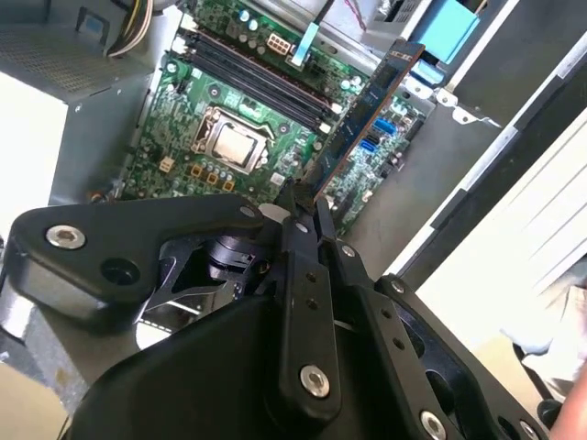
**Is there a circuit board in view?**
Yes, there is a green circuit board in view.

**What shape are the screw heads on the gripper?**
The screw heads on the gripper are round.

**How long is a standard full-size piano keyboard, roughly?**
A standard 88-key piano keyboard is roughly 1.2 metres long.

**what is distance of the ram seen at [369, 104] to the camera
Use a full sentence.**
The distance from the camera to the ram seen at [369, 104] is 5.7in.

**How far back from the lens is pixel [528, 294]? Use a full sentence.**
Pixel [528, 294] has a depth from the camera of 20.1in.

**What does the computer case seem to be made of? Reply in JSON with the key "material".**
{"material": "metal"}

